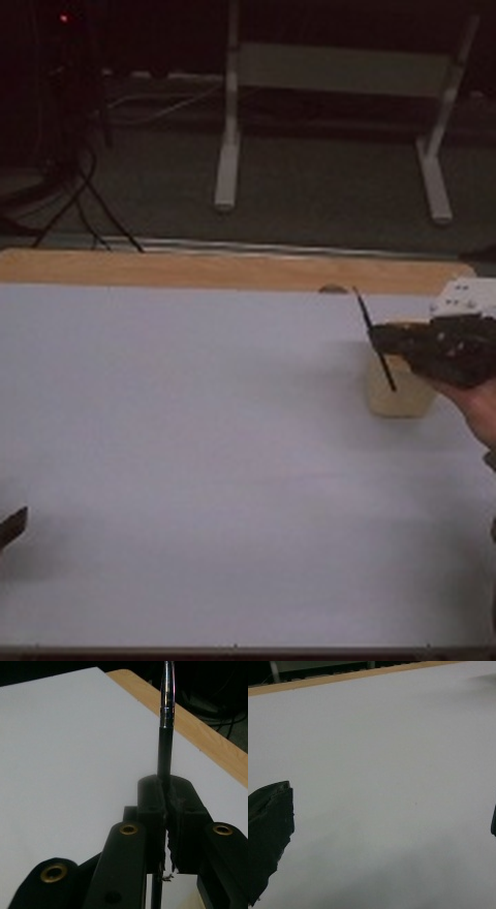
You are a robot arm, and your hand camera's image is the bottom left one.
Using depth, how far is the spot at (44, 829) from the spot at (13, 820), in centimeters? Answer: about 4.5 centimeters
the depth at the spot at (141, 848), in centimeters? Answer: about 6.4 centimeters
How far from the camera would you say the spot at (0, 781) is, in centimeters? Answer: about 34.9 centimeters
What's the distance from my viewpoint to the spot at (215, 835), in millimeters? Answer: about 67 millimeters
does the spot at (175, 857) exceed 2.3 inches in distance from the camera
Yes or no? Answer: yes
